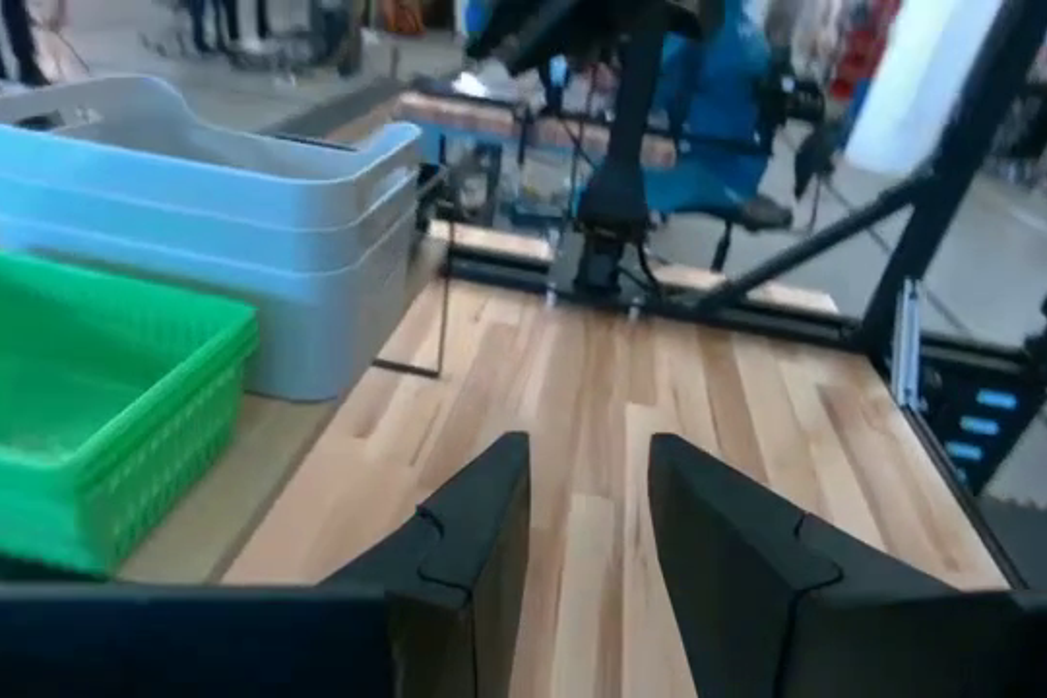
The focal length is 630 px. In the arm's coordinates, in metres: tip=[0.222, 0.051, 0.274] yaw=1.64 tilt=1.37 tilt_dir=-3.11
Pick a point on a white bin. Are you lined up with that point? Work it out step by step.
White bin: pixel (330, 313)
Spot straight below the gripper: below the picture
Gap right in the picture ≈ -0.104 m
Gap up in the picture ≈ 0.192 m
Picture right, in the arm's axes = (cos(yaw), sin(yaw)) = (cos(1.64), sin(1.64)) = (-0.069, 0.998)
Picture up, in the arm's axes = (-sin(yaw), cos(yaw)) = (-0.998, -0.069)
Move = gap right × picture right + gap up × picture up = -0.104 × (-0.069, 0.998) + 0.192 × (-0.998, -0.069) = (-0.184, -0.117) m
New position = tip + move = (0.222, 0.051) + (-0.184, -0.117) = (0.038, -0.066) m
Distance to move = √((-0.184)² + (-0.117)²) = 0.218 m
Lined up (within 0.02 m)? 0.218 ≥ 0.02, so no
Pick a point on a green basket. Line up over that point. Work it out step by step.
Green basket: pixel (84, 361)
Spot straight below the gripper: below the picture
Gap right in the picture ≈ -0.218 m
Gap up in the picture ≈ 0.171 m
Picture right, in the arm's axes = (cos(yaw), sin(yaw)) = (cos(1.64), sin(1.64)) = (-0.069, 0.998)
Picture up, in the arm's axes = (-sin(yaw), cos(yaw)) = (-0.998, -0.069)
Move = gap right × picture right + gap up × picture up = -0.218 × (-0.069, 0.998) + 0.171 × (-0.998, -0.069) = (-0.156, -0.229) m
New position = tip + move = (0.222, 0.051) + (-0.156, -0.229) = (0.066, -0.178) m
Distance to move = √((-0.156)² + (-0.229)²) = 0.277 m
Lined up to begin with (within 0.02 m)? 0.277 ≥ 0.02, so no
